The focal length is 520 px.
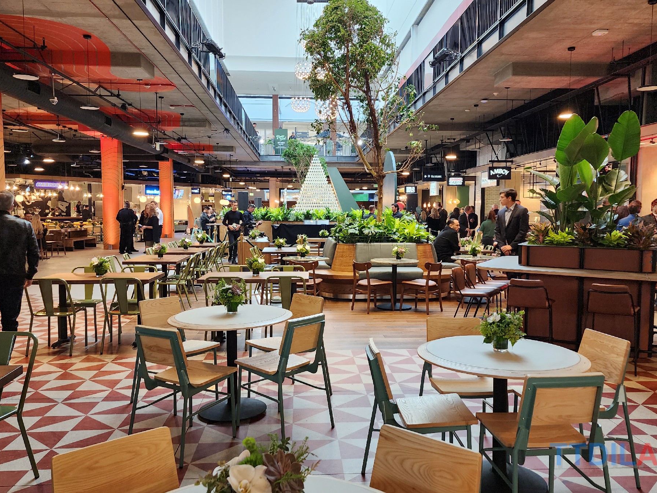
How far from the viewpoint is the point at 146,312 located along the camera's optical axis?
4326 mm

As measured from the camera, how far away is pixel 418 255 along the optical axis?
9.51 meters

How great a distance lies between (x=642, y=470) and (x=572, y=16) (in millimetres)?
6632

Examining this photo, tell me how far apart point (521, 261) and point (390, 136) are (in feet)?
44.6

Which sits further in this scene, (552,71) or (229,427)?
(552,71)

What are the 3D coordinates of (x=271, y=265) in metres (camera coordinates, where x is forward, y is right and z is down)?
(9.50, -1.04, 0.36)

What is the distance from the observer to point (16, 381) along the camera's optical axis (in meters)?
4.84

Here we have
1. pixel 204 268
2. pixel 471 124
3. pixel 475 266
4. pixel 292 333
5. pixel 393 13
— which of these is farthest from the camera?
pixel 393 13

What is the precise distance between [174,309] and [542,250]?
4182 millimetres

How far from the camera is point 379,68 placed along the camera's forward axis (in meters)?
10.8

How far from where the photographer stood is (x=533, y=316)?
19.5 feet

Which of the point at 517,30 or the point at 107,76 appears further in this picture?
the point at 107,76

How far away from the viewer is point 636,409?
164 inches

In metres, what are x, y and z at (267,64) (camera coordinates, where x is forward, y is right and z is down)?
(32.29, -3.80, -11.39)

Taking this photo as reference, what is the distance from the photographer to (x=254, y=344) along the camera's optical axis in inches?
171

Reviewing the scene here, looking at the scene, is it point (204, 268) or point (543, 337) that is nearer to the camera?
point (543, 337)

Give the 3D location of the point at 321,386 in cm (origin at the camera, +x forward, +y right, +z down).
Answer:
(476, -6, 129)

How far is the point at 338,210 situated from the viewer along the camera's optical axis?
50.1ft

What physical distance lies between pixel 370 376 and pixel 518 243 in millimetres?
3861

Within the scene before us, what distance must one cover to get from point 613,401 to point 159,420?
3162 mm

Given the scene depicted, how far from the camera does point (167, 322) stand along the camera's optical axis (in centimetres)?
407

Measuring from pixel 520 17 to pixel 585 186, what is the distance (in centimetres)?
334

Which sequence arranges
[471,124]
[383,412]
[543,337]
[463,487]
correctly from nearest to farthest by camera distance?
[463,487] → [383,412] → [543,337] → [471,124]
